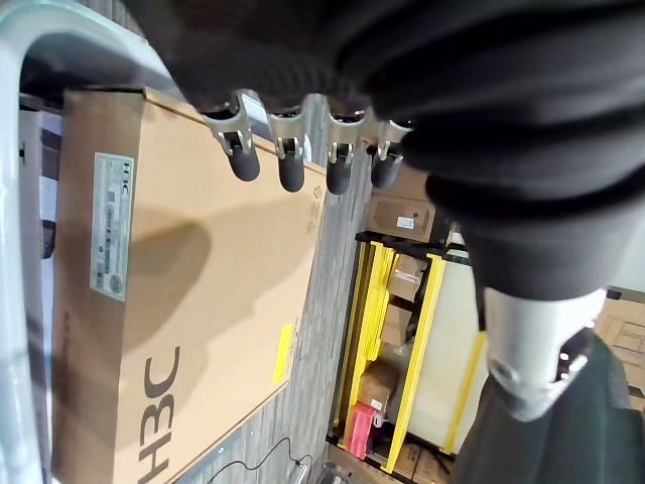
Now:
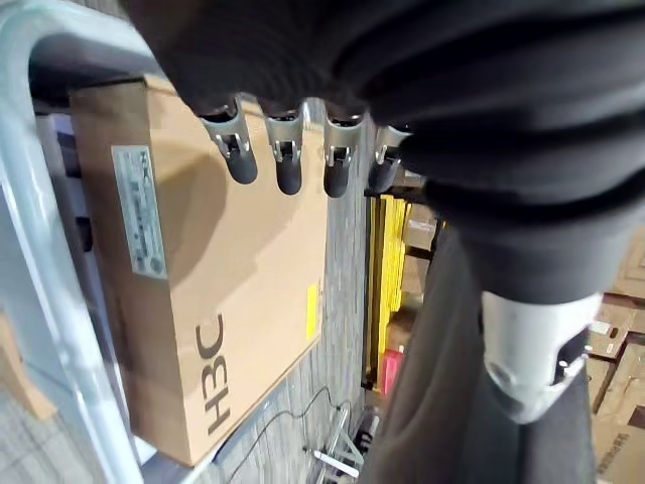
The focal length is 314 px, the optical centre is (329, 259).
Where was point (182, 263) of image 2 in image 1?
[145, 287]
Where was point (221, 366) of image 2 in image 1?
[167, 407]
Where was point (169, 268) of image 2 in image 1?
[128, 291]
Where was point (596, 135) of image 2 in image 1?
on the gripper
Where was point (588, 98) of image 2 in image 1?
on the gripper
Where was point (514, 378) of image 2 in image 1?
on the gripper
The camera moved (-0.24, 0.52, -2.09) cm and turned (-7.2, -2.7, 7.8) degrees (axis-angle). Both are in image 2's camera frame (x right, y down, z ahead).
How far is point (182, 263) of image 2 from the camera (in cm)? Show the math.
Same point in image 1: (145, 287)
Lens distortion: small
With the camera's turn undone = (145, 287) rotated by (7.2, 2.7, -7.8) degrees = (168, 270)
Shift in x = 168 - 182 = -14 px
Pixels from centre = 168 - 329 = -161 px
Depth = (focal length * move right - pixels from centre * move ahead) / shift = (314 * (-0.24) - (-161) * (-2.09)) / (-14) = (-75.36 - 336.49) / (-14) = -411.85 / (-14) = 29.4 cm
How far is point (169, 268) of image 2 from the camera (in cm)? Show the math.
Same point in image 1: (128, 291)
Lens distortion: small
With the camera's turn undone = (128, 291) rotated by (7.2, 2.7, -7.8) degrees = (153, 276)
Shift in x = 153 - 169 = -16 px
Pixels from centre = 153 - 329 = -176 px
Depth = (focal length * move right - pixels from centre * move ahead) / shift = (314 * (-0.24) - (-176) * (-2.09)) / (-16) = (-75.36 - 367.84) / (-16) = -443.2 / (-16) = 27.7 cm
